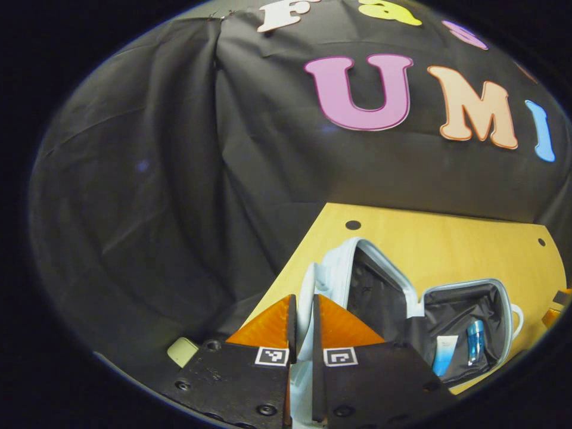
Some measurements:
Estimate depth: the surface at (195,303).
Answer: Looking through the camera, the surface at (195,303) is about 0.632m away.
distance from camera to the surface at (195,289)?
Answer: The range from the camera to the surface at (195,289) is 0.637m.
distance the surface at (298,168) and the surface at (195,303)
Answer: The surface at (298,168) and the surface at (195,303) sit about 0.729m from each other.
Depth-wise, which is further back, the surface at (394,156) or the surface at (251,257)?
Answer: When the surface at (394,156) and the surface at (251,257) are compared by camera distance, the farther is the surface at (251,257).
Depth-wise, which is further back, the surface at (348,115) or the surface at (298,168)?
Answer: In terms of distance to the camera, between the surface at (348,115) and the surface at (298,168) the larger belongs to the surface at (298,168).
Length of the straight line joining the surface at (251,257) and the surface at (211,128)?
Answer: A string stretched from the surface at (251,257) to the surface at (211,128) would measure 0.658m.
